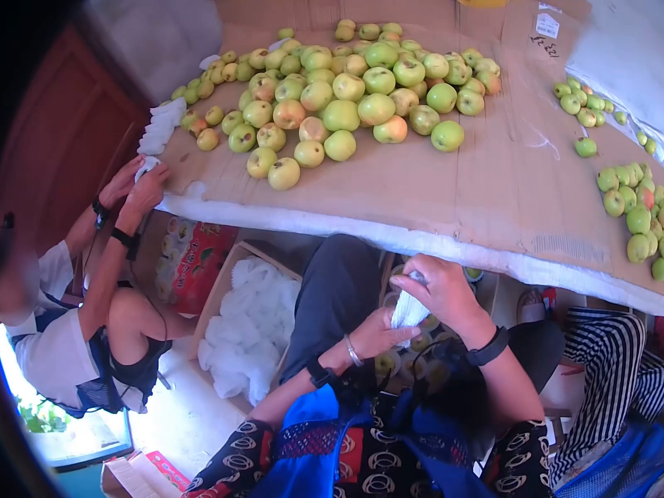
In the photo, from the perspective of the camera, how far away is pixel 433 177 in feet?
1.418

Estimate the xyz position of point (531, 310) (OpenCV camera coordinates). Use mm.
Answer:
(661, 205, 641)

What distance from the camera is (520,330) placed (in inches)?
15.00

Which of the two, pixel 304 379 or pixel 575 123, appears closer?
pixel 304 379

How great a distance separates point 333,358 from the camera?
34.1 centimetres

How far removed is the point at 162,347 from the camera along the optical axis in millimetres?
610

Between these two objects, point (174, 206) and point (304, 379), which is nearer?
point (304, 379)

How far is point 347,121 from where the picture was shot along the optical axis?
1.409 feet

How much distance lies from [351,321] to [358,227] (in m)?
0.158

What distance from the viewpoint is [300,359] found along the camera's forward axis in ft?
1.285

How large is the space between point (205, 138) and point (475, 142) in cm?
63.0

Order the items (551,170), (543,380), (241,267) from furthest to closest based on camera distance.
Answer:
1. (241,267)
2. (551,170)
3. (543,380)

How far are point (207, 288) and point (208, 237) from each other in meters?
0.174

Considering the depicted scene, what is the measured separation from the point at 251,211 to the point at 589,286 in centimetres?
71.4

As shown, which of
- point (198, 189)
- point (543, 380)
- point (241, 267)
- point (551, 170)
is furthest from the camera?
point (241, 267)

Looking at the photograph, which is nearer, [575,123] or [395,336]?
[395,336]

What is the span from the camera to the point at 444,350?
307mm

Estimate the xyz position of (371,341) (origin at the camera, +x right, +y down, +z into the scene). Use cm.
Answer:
(5.3, 12.8, 33.6)

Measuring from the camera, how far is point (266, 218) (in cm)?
47.5

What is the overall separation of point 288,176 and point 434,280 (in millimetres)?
302

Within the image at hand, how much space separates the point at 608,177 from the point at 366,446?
2.401ft

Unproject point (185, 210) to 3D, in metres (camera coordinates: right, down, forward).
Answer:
(-0.358, -0.093, 0.537)

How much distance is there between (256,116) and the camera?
473 millimetres
